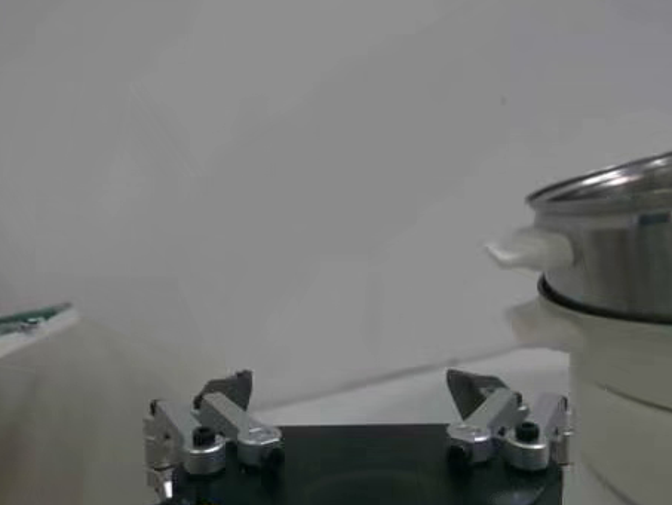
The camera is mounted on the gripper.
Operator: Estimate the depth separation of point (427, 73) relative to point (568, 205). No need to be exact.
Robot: 32 centimetres.
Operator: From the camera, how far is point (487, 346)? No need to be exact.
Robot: 67 centimetres.
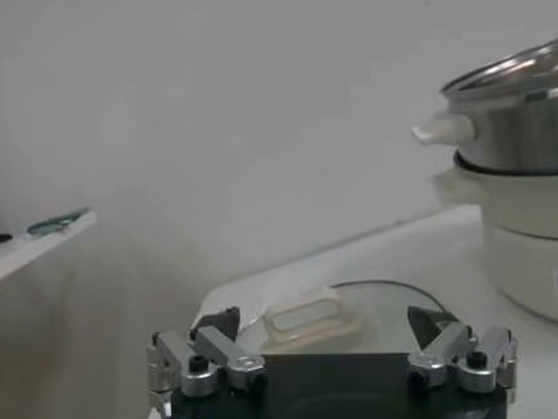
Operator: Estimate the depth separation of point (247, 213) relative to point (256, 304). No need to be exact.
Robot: 11 centimetres.
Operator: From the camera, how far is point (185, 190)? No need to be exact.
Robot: 74 centimetres.
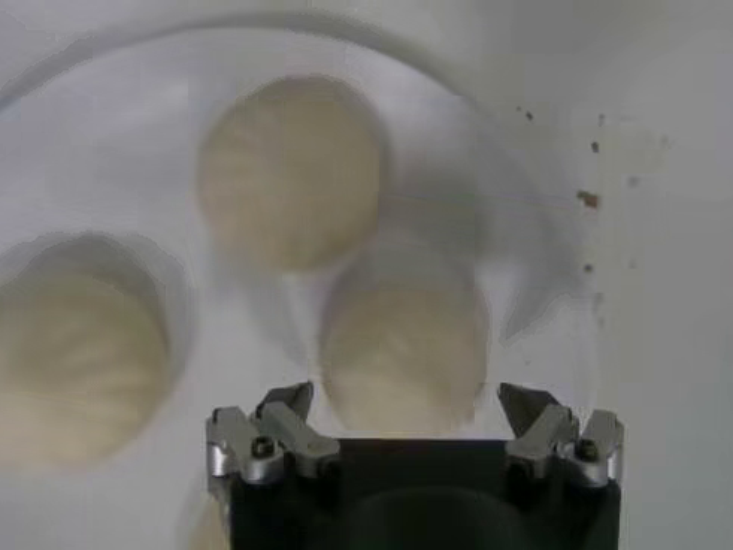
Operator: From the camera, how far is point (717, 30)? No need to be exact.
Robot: 27 centimetres.
